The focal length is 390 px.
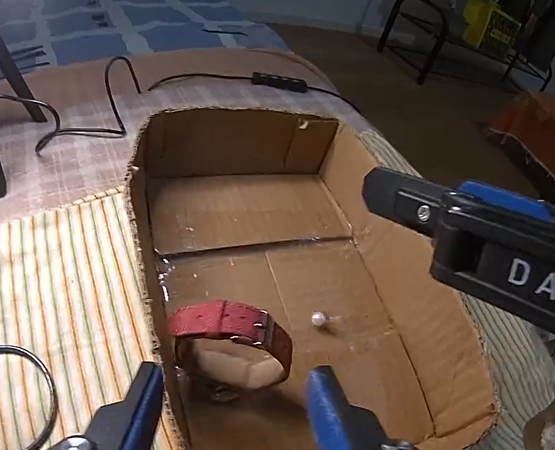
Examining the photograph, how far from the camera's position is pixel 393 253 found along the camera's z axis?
273 mm

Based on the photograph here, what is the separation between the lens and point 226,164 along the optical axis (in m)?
0.316

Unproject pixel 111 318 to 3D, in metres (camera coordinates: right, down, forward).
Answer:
(-0.101, 0.056, 0.217)

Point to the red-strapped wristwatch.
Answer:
(231, 347)

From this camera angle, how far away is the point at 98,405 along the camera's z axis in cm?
17.9

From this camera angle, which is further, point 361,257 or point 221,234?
point 361,257

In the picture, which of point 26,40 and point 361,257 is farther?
point 26,40

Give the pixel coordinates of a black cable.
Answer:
[110,100]

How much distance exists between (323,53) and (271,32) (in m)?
1.016

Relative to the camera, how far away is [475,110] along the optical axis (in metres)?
1.676

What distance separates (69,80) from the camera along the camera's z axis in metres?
0.392

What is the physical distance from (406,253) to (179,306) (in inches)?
6.21

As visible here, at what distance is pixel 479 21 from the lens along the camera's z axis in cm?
165.0

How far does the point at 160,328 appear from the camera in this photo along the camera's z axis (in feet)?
0.567

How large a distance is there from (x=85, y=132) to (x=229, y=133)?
14.8cm

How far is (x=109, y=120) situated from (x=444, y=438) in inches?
15.30

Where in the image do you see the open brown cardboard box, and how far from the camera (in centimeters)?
(451, 312), 22.4 centimeters

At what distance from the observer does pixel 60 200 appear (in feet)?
0.886

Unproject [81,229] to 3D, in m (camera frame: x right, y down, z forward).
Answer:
(-0.141, 0.001, 0.255)

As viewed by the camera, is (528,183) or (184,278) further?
(528,183)
